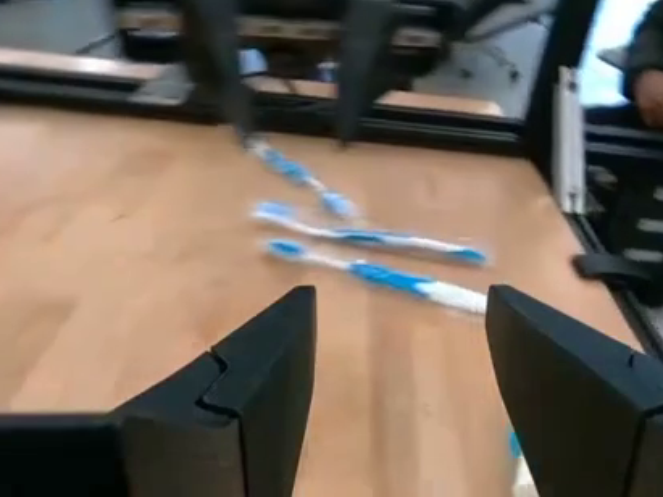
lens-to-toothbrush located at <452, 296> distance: 362 millimetres
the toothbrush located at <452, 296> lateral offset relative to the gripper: right by 59 millimetres
